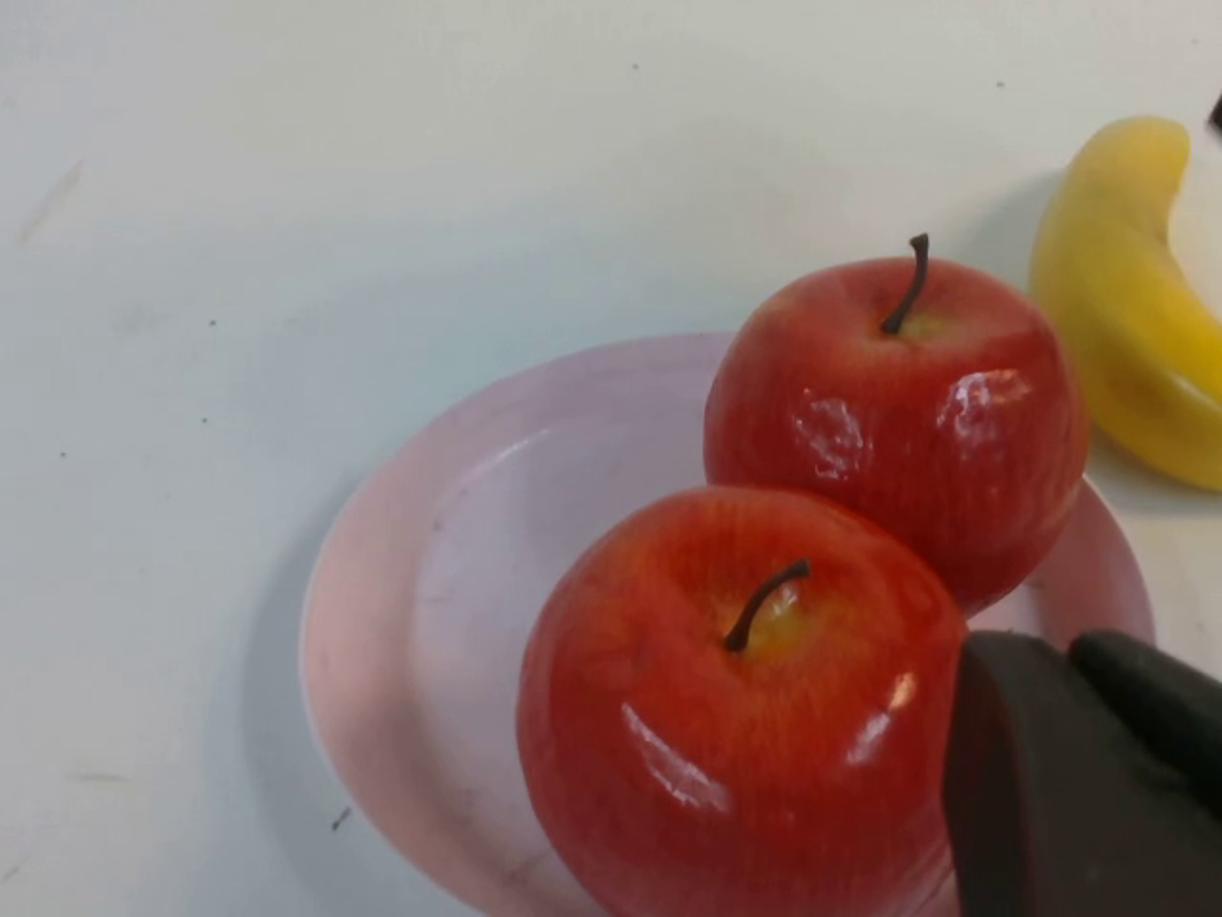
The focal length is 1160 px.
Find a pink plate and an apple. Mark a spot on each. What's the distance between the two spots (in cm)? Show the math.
Pink plate: pixel (443, 558), depth: about 29.3 cm
Apple: pixel (902, 392), depth: about 21.9 cm
Offset in the image plane: about 10.3 cm
Depth offset = 29.3 - 21.9 = 7.4 cm
Straight-line distance = sqrt(offset in the image plane^2 + depth offset^2) = sqrt(10.3^2 + 7.4^2) = 12.7 cm
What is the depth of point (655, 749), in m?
0.168
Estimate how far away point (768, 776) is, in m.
0.164
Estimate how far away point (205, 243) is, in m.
0.423
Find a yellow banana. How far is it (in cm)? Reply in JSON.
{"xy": [1138, 335], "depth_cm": 29.2}
